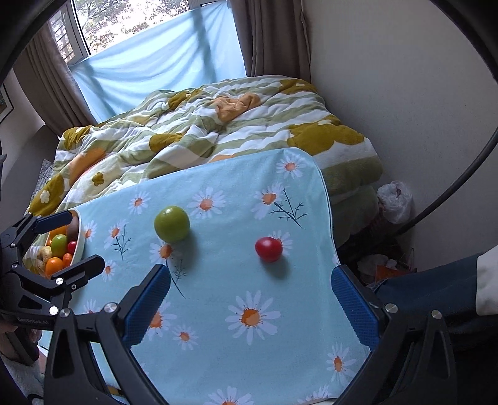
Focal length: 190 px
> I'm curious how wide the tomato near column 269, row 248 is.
That'd be about 1.3 inches.
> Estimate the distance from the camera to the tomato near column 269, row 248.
Its depth is about 8.8 inches.
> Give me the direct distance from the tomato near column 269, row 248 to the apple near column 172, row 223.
Approximately 5.1 inches.
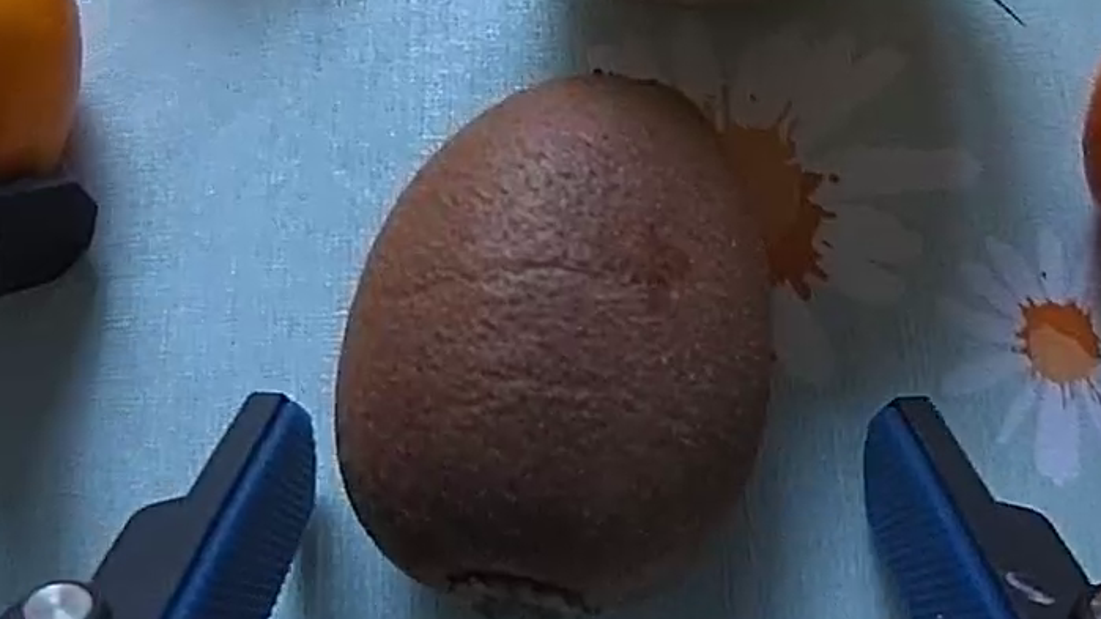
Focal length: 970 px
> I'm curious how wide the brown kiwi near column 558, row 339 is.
That'd be about 1.9 inches.
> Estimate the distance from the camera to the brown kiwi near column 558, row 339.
Its depth is about 3.7 inches.
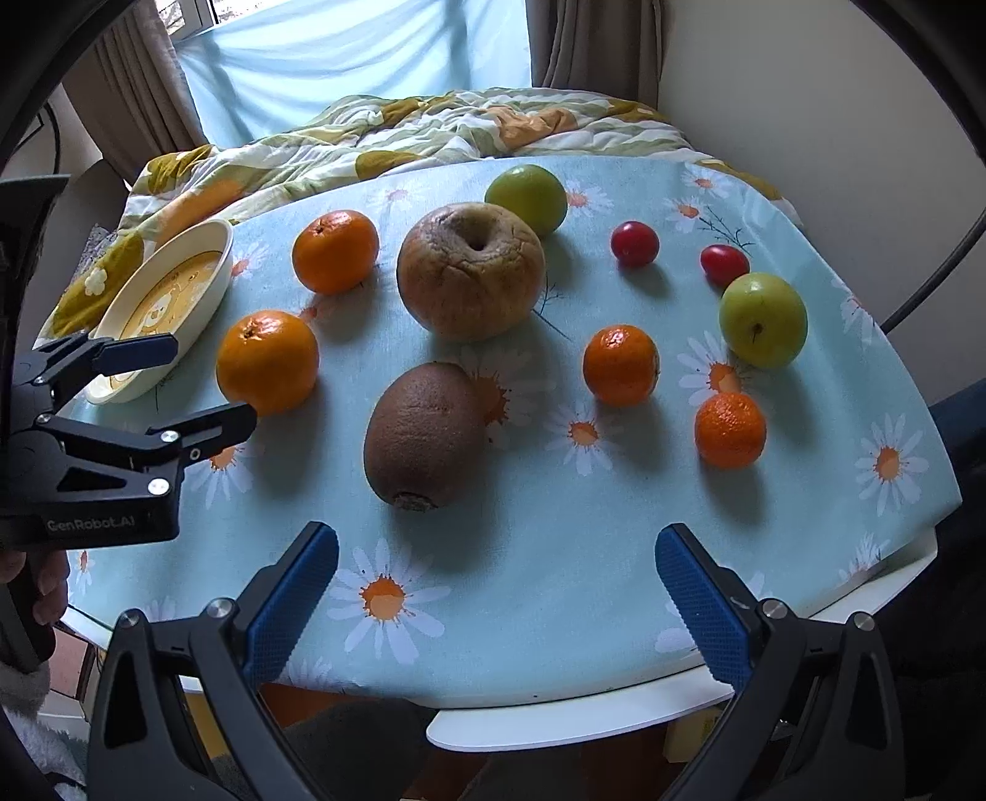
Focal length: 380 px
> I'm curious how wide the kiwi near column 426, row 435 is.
That'd be about 1.8 inches.
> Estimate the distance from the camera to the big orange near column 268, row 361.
Its depth is about 6.1 inches.
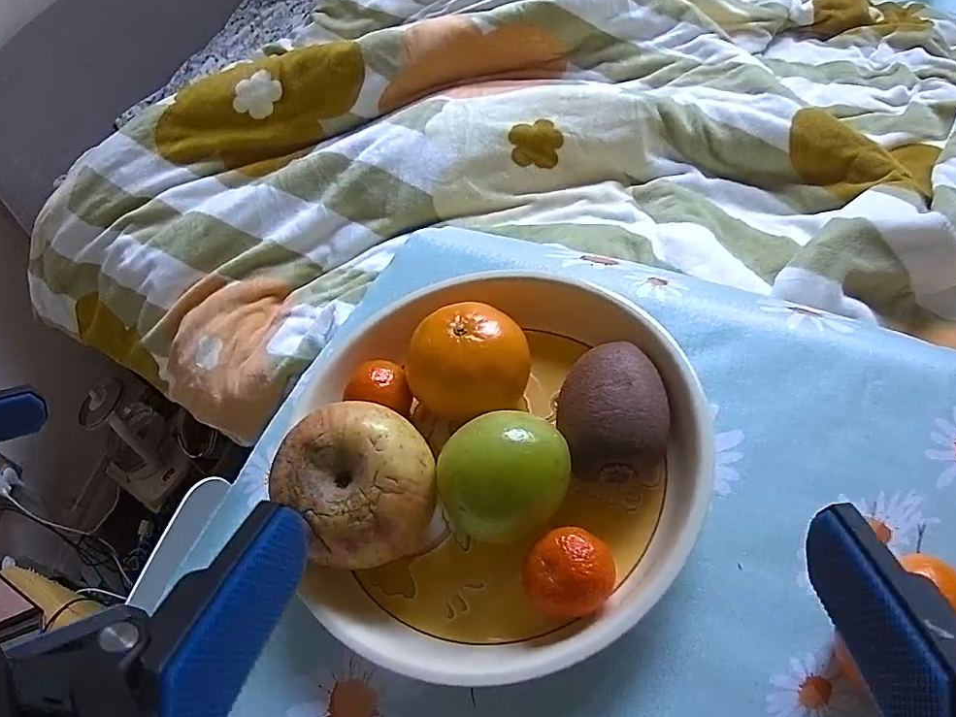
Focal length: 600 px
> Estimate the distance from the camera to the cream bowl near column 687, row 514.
Its depth is about 8.6 inches.
